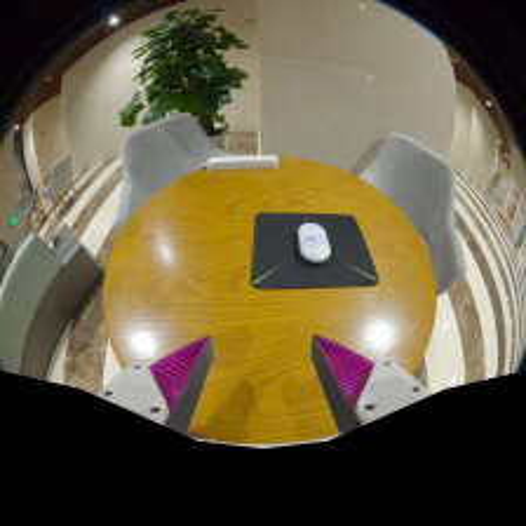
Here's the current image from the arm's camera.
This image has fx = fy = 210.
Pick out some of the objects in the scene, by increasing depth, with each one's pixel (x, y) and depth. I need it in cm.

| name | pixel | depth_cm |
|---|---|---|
| white computer mouse | [313, 240] | 38.9 |
| black mouse pad | [278, 264] | 39.0 |
| white rectangular box | [233, 160] | 61.2 |
| gray chair | [158, 153] | 96.4 |

